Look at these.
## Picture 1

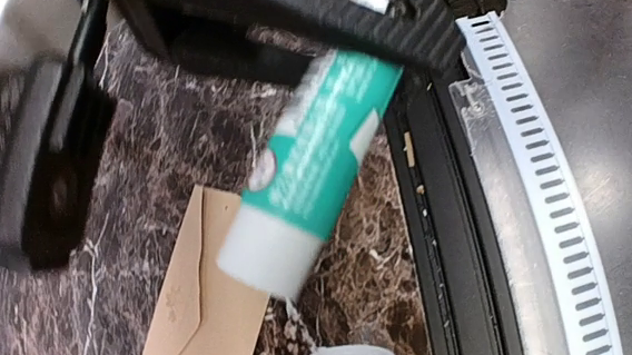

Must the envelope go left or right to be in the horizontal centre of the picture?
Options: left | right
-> right
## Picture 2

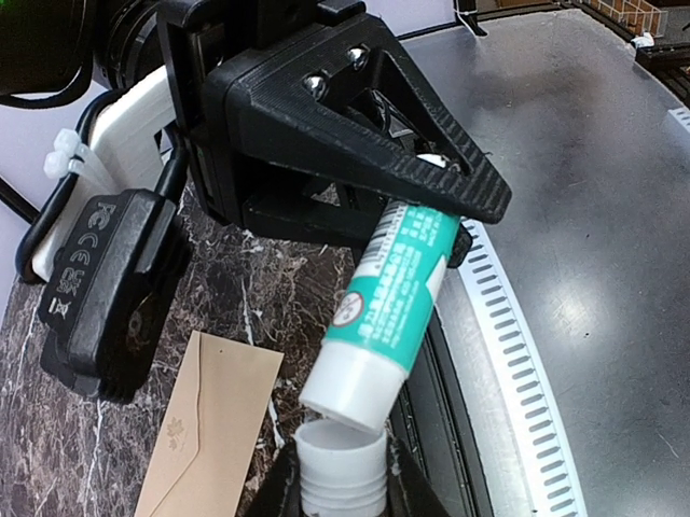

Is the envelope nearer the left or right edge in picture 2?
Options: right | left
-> left
